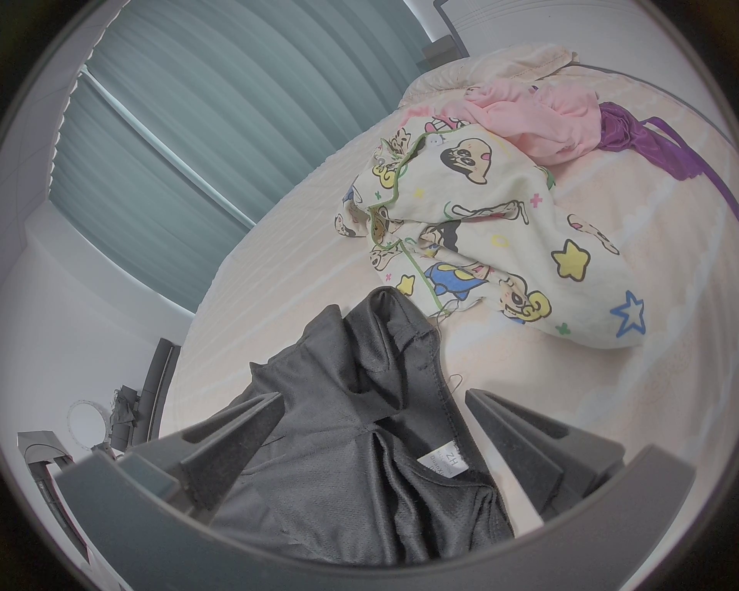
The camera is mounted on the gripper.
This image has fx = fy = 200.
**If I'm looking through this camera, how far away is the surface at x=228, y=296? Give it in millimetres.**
592 millimetres

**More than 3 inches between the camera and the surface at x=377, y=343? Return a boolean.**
True

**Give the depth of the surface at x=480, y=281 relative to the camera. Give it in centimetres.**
12.2 centimetres

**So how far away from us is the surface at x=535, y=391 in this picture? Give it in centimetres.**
8.7 centimetres

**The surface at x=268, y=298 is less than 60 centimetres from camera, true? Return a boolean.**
True

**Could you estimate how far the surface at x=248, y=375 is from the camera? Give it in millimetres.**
270 millimetres

